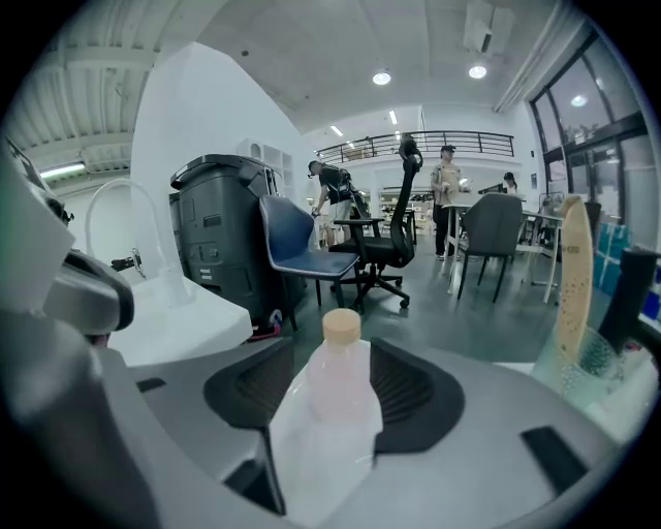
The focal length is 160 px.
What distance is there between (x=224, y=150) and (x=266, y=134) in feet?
2.95

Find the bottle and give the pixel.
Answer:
[333,403]

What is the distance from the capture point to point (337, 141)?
4.98 metres

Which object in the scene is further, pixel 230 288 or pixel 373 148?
pixel 373 148

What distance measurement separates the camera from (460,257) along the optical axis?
198.1cm

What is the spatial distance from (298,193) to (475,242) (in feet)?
9.28

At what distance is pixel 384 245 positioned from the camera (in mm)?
986

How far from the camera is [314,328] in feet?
3.04

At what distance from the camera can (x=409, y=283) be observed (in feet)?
4.66

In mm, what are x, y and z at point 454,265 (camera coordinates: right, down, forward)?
(1035, 31, 1107)

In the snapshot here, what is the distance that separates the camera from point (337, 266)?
74.3cm

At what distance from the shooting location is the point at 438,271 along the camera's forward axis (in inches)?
64.78

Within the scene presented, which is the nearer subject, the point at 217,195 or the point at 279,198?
the point at 217,195

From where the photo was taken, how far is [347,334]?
0.365 feet

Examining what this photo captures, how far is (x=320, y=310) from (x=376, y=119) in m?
6.31

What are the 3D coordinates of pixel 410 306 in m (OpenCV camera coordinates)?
(0.589, 0.333, 1.060)

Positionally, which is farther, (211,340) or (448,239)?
(448,239)

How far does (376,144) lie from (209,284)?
6139mm
